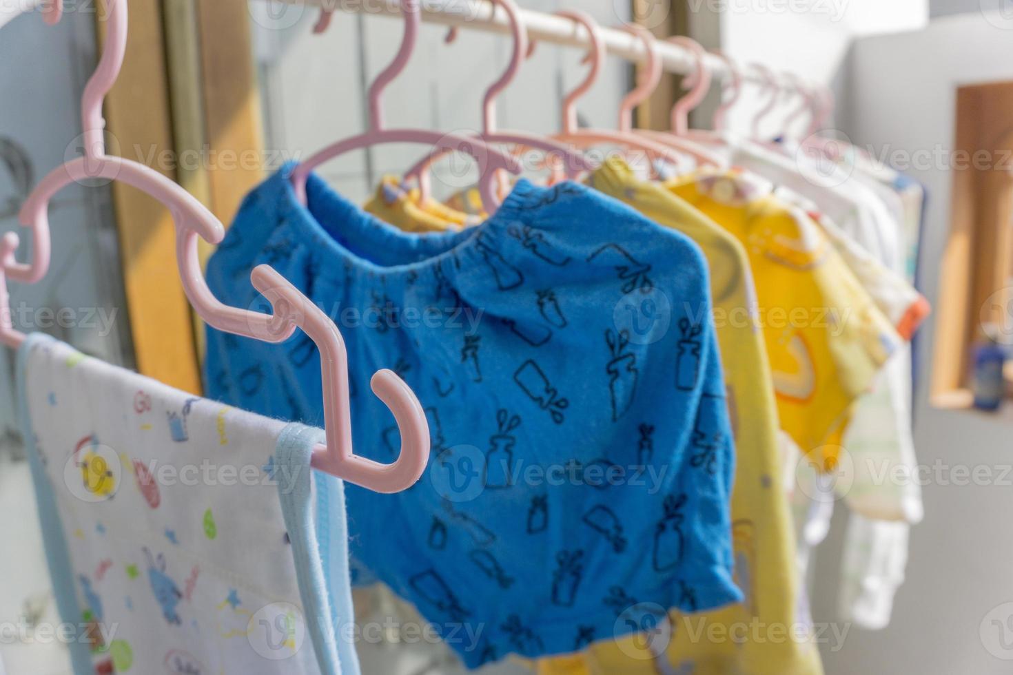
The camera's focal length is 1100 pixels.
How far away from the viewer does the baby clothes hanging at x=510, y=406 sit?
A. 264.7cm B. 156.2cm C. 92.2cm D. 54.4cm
D.
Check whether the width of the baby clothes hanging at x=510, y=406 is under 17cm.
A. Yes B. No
B.
